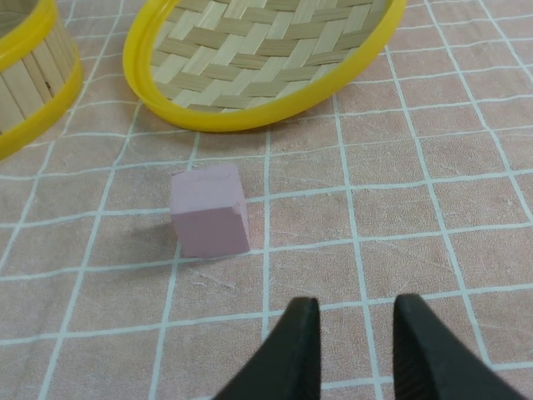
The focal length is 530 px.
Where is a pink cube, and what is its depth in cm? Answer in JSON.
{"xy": [207, 197], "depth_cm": 26.6}
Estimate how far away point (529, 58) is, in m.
0.411
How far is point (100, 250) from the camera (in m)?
0.291
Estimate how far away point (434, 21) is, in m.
0.467
